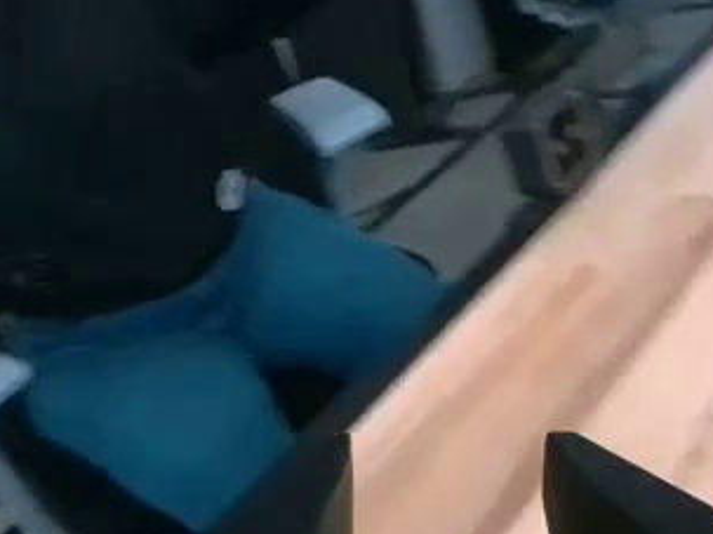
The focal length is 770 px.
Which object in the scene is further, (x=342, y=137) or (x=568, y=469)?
(x=342, y=137)

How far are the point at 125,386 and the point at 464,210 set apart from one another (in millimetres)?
1746

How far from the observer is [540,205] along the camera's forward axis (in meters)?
0.425

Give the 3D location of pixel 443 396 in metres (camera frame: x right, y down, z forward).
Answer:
(0.039, 0.057, 0.332)

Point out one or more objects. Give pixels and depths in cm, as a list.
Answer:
- person (184,354): 81.7 cm

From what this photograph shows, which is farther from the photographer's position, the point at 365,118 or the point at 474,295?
the point at 365,118

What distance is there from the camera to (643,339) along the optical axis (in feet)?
1.034

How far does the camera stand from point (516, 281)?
0.385 metres

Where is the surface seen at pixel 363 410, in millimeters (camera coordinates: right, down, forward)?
(4, 66, 345)

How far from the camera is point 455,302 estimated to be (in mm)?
390

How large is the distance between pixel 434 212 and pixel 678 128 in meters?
2.020

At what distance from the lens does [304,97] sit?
3.681ft

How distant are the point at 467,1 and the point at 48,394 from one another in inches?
107.59

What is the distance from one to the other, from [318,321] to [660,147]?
0.482 m

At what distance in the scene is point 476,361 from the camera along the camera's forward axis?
344 millimetres

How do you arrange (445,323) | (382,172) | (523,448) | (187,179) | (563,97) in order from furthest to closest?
(382,172)
(187,179)
(563,97)
(445,323)
(523,448)

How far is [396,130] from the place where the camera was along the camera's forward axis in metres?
3.206

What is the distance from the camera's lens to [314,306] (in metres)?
0.858
